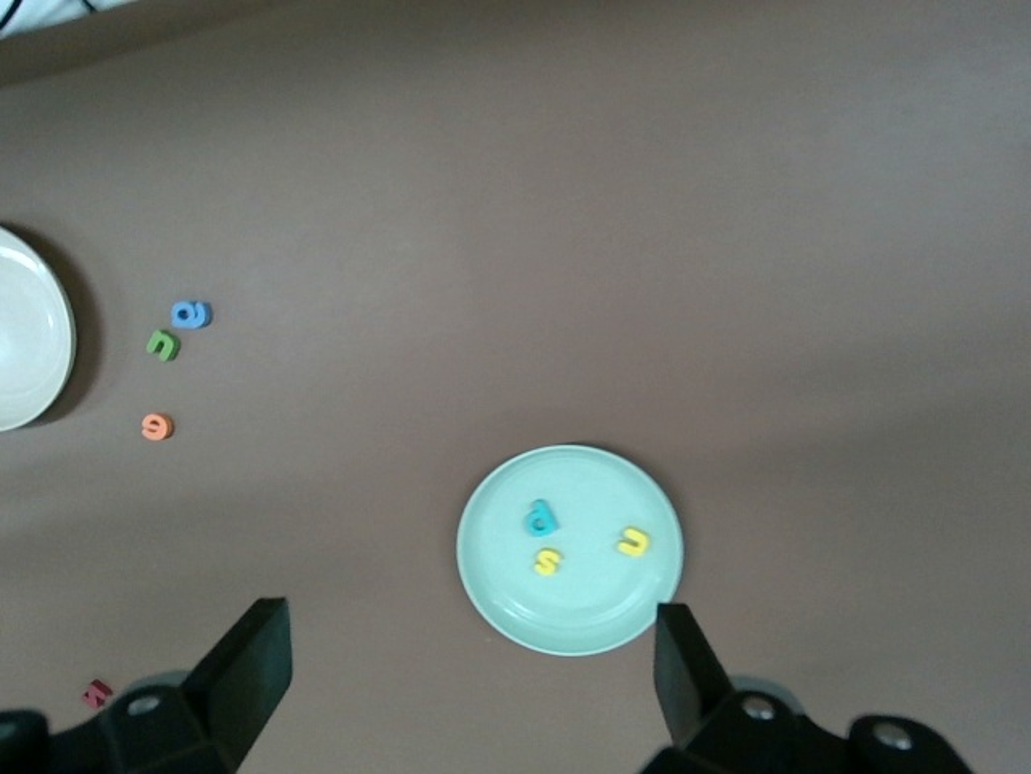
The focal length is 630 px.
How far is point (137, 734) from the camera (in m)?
0.098
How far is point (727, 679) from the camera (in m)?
0.117
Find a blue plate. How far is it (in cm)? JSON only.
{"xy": [571, 544], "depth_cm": 57.4}
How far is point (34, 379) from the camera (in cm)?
59.0
